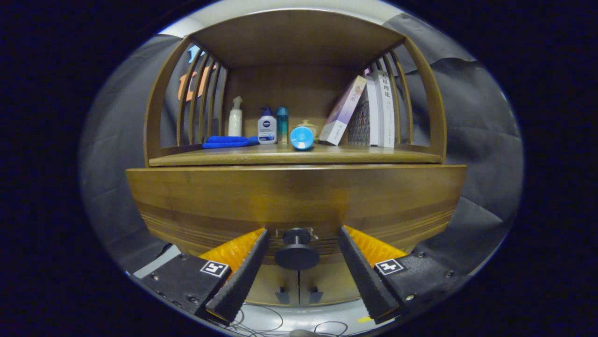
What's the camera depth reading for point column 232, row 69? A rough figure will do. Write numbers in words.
forty-one centimetres
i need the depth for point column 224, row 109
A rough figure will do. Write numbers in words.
forty-six centimetres
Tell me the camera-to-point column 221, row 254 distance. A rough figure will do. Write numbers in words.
eight centimetres
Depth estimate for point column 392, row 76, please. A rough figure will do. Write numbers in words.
twenty-nine centimetres
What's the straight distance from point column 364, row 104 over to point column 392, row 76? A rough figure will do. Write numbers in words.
fifteen centimetres
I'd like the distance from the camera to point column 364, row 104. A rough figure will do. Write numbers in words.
thirty-seven centimetres
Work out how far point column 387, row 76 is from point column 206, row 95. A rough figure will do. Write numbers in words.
fifty-four centimetres
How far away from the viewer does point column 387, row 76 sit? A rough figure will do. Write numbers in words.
thirty centimetres
